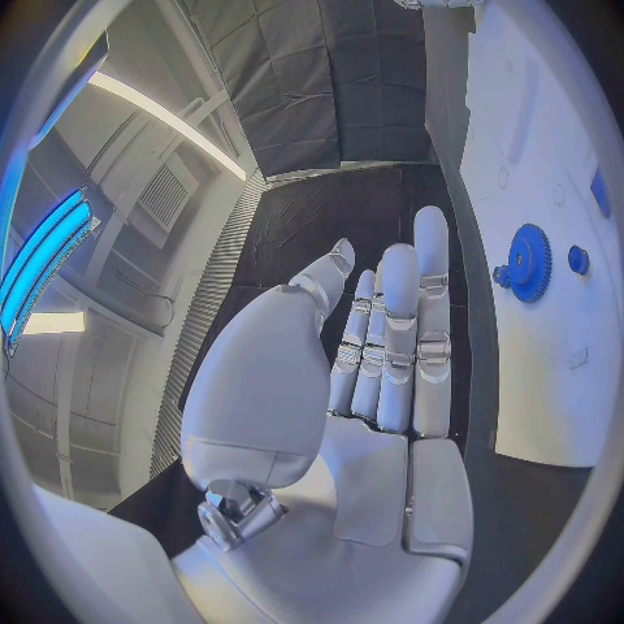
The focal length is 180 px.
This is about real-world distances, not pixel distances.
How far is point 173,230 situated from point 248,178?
37.62 inches

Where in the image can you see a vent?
(163,195)

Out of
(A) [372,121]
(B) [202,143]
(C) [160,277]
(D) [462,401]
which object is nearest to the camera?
(D) [462,401]

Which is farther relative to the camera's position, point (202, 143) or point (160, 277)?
point (160, 277)

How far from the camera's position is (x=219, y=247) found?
1338 millimetres

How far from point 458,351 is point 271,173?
5.150 feet

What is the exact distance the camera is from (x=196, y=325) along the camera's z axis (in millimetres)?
1096

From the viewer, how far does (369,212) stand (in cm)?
88.1

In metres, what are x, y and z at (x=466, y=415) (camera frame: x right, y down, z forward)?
(0.549, 0.299, 0.461)

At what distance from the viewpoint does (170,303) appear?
1.285 m

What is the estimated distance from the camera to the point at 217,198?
1.639m

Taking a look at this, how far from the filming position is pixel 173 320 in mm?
1214

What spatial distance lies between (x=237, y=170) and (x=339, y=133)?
1.140 meters

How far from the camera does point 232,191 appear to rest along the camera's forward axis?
5.355 ft

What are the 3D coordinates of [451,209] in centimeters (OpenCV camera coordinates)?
(71.8, -43.8, 70.4)

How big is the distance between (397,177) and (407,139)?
0.761 feet

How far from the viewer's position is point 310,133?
947 millimetres

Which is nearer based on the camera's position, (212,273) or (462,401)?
(462,401)
